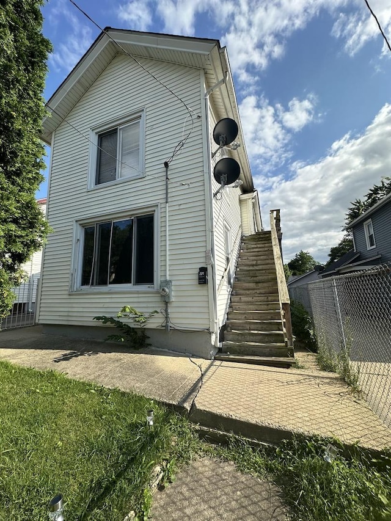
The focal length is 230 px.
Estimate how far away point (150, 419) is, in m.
2.209
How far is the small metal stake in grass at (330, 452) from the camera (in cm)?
177.0
